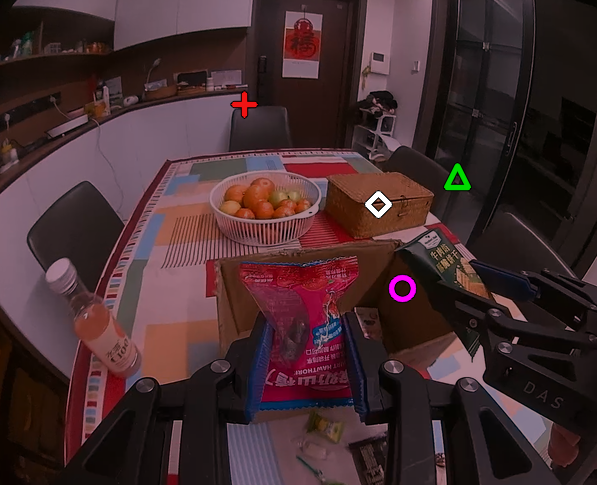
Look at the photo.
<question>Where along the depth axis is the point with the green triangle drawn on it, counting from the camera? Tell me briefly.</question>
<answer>Maybe 151 centimeters.</answer>
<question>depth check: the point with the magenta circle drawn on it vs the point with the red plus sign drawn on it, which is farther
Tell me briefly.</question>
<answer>Probably the point with the red plus sign drawn on it.</answer>
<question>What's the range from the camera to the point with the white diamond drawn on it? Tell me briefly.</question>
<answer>Depth: 53 centimeters.</answer>
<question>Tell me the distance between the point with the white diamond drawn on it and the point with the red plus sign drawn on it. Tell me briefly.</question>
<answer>Roughly 153 centimeters in a straight line.</answer>
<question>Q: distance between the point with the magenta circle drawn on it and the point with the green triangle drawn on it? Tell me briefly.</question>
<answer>I'd say 162 centimeters.</answer>
